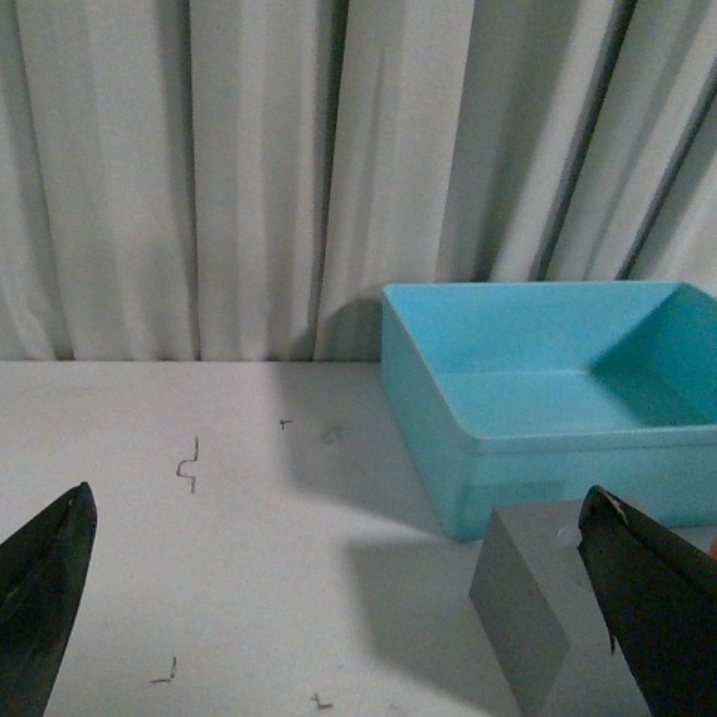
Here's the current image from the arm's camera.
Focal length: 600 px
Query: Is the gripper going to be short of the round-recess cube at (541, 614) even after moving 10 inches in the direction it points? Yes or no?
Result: no
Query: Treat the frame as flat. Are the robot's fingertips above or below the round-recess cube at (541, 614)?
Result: above
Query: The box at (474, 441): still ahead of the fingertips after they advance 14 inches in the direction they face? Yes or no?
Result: no
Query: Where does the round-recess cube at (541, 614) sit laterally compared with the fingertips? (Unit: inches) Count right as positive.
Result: +5.0
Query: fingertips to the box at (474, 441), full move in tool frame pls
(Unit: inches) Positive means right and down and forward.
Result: (+4.7, +6.2, +8.8)
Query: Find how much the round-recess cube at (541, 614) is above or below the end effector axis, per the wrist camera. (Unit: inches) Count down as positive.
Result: +7.4
